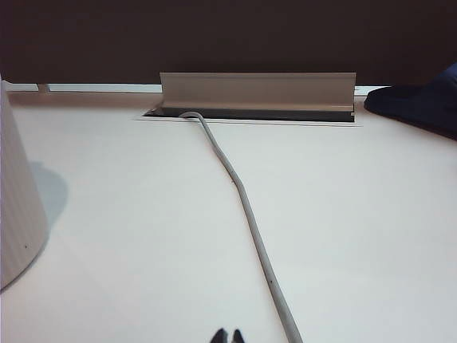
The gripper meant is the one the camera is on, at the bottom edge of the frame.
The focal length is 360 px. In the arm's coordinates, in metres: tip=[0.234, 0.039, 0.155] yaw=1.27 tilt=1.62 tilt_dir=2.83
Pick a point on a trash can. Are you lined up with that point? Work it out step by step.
Trash can: at (16, 216)
Where the gripper would land if it went straight down: below the picture
Offset right in the picture ≈ -0.202 m
Offset up in the picture ≈ 0.183 m
Picture right, in the arm's axes = (cos(yaw), sin(yaw)) = (cos(1.27), sin(1.27)) = (0.296, 0.955)
Picture up, in the arm's axes = (-sin(yaw), cos(yaw)) = (-0.955, 0.296)
Move = offset right * picture right + offset up * picture up = -0.202 * (0.296, 0.955) + 0.183 * (-0.955, 0.296) = (-0.235, -0.139) m
New position = tip + move = (0.234, 0.039) + (-0.235, -0.139) = (-0.001, -0.100) m
Length of the move = sqrt((-0.235)^2 + (-0.139)^2) = 0.273 m
Lined up (within 0.02 m)? 0.273 >= 0.02, so no
